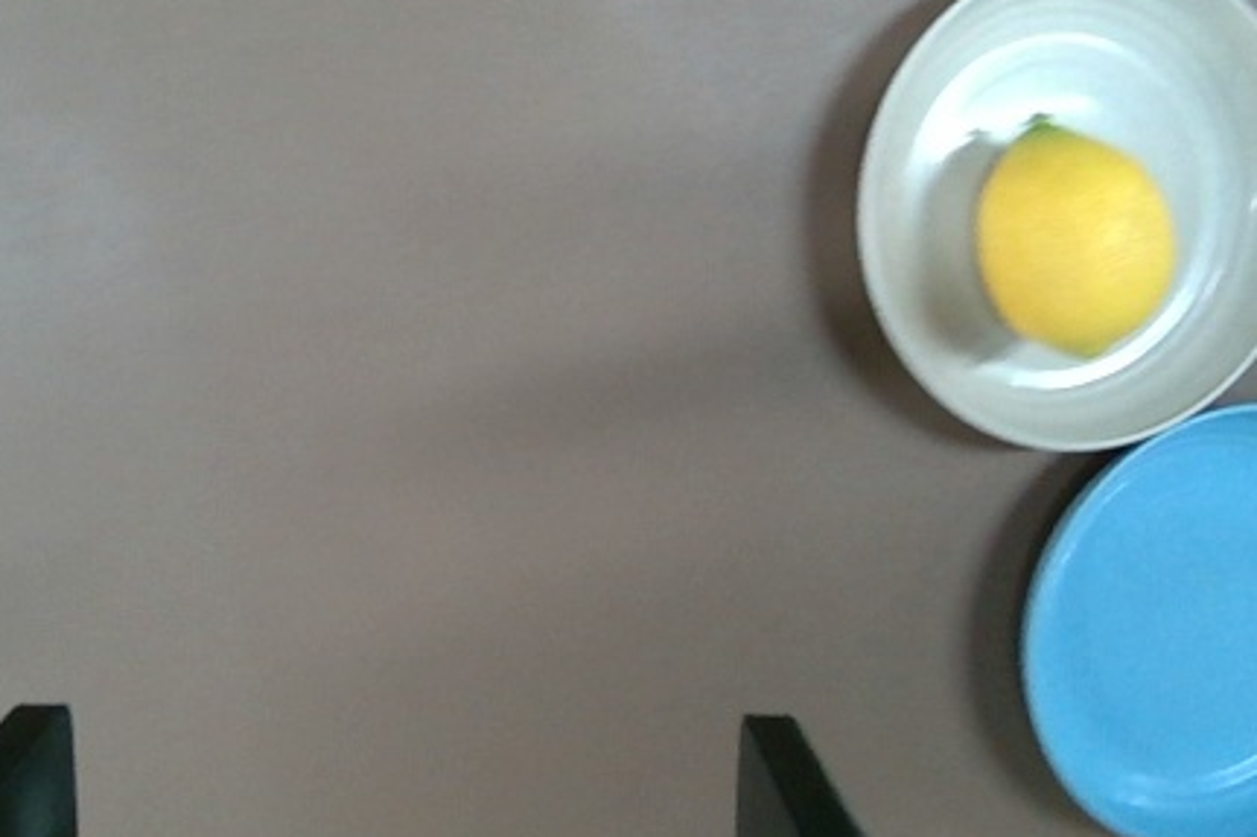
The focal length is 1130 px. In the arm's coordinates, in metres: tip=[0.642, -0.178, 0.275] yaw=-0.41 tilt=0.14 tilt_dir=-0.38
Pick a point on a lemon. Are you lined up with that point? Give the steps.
Lemon: pixel (1074, 234)
Where the gripper would land: (353, 445)
Gap right in the image ≈ 0.262 m
Gap up in the image ≈ 0.075 m
Image right, in the arm's axes = (cos(yaw), sin(yaw)) = (cos(-0.41), sin(-0.41)) = (0.917, -0.399)
Image up, in the arm's axes = (-sin(yaw), cos(yaw)) = (0.399, 0.917)
Move = gap right × image right + gap up × image up = 0.262 × (0.917, -0.399) + 0.075 × (0.399, 0.917) = (0.270, -0.036) m
New position = tip + move = (0.642, -0.178) + (0.270, -0.036) = (0.912, -0.214) m
Distance to move = √(0.270² + (-0.036)²) = 0.272 m
Lined up (within 0.02 m)? 0.272 ≥ 0.02, so no
